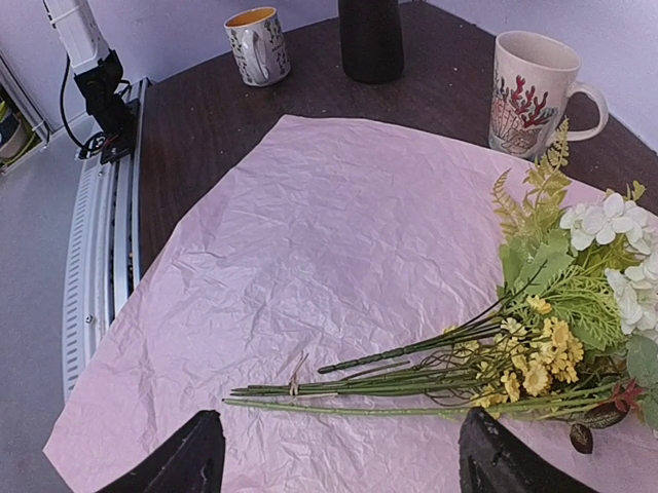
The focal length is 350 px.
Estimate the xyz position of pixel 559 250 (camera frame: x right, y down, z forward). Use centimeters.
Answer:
(17.6, 0.5, 23.3)

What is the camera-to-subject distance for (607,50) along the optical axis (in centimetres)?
37.3

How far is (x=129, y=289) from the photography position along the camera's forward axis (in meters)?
0.347

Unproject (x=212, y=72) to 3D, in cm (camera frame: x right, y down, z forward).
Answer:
(-24.5, -34.7, 61.7)

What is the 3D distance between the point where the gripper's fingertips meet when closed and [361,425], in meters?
0.171

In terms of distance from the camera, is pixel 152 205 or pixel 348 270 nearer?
pixel 348 270

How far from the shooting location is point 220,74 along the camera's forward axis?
60.2 centimetres

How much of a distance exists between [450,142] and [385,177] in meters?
0.097

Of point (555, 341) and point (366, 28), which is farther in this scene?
point (366, 28)

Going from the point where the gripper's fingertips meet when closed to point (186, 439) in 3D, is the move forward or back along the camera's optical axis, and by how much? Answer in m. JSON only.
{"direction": "back", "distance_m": 0.019}

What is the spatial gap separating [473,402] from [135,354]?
304 mm

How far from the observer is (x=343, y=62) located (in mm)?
497

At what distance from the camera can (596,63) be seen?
0.404 m

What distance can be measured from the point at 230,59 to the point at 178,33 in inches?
6.28

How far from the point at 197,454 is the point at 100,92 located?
0.590 metres

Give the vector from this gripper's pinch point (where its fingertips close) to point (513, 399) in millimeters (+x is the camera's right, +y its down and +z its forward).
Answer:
(117, 48, 102)

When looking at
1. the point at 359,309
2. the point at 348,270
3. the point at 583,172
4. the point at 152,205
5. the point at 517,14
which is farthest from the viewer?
the point at 517,14

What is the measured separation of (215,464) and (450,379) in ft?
0.650

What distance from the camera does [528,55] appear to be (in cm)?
30.9

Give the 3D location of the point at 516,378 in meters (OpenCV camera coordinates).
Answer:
(0.127, 0.093, 0.207)

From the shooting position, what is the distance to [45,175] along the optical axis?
0.532 meters

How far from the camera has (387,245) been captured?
328 millimetres

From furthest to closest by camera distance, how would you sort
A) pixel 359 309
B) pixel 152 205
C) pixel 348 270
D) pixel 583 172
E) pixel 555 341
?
pixel 152 205 → pixel 583 172 → pixel 348 270 → pixel 359 309 → pixel 555 341

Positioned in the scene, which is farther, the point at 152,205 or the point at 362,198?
the point at 152,205

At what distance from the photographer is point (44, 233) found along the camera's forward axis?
0.427 metres

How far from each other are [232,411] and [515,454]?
250 millimetres

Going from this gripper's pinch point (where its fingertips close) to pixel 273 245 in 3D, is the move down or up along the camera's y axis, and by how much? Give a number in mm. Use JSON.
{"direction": "up", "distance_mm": 53}
